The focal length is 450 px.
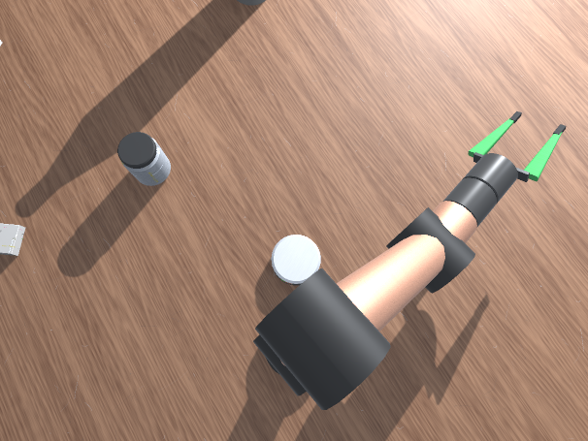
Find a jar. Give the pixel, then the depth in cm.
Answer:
(144,158), 73.7 cm

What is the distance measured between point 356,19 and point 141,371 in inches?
31.45

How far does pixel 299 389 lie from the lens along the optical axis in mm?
566

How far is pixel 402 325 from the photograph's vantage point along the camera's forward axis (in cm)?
77.8

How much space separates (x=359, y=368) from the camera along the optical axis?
36.2cm

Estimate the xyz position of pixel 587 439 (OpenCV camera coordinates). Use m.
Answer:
(0.470, 0.350, 0.739)

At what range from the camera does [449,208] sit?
63.2 cm

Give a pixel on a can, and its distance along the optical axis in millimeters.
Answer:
[295, 259], 767 millimeters

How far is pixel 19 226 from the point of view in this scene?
791 millimetres

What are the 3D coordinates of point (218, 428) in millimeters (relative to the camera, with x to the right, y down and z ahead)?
(-121, 335, 735)

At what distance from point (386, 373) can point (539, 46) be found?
0.730 metres

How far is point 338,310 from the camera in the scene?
37.9 centimetres

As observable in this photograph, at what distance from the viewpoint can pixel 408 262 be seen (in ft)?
1.691

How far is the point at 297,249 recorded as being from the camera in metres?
0.771
